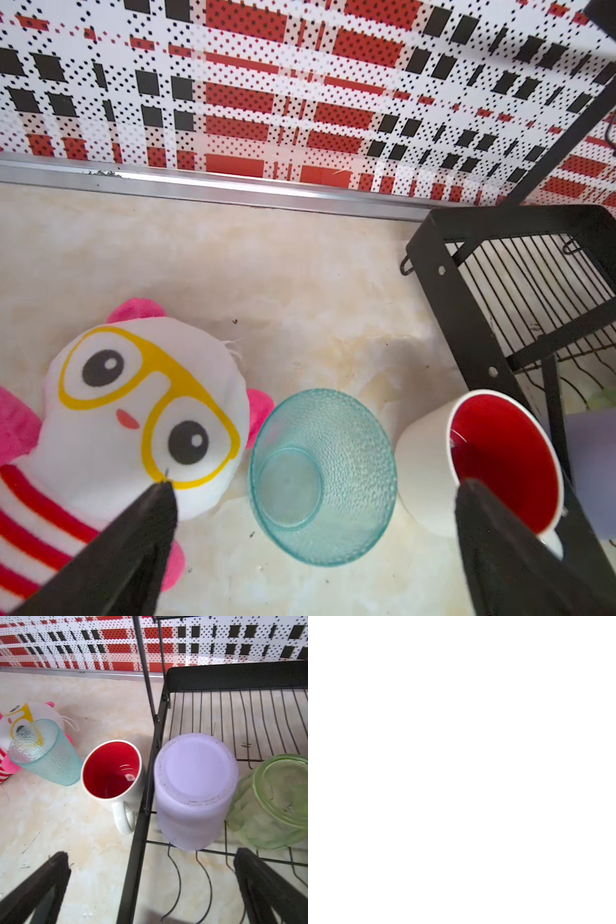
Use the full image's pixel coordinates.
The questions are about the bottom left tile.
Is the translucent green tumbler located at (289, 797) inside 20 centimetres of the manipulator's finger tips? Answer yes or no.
yes
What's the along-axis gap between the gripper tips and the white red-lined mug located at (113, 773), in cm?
18.3 centimetres
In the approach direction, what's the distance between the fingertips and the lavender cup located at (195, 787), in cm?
4.0 centimetres
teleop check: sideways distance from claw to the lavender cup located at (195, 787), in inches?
1.2 inches right
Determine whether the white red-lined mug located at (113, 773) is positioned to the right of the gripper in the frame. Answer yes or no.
no
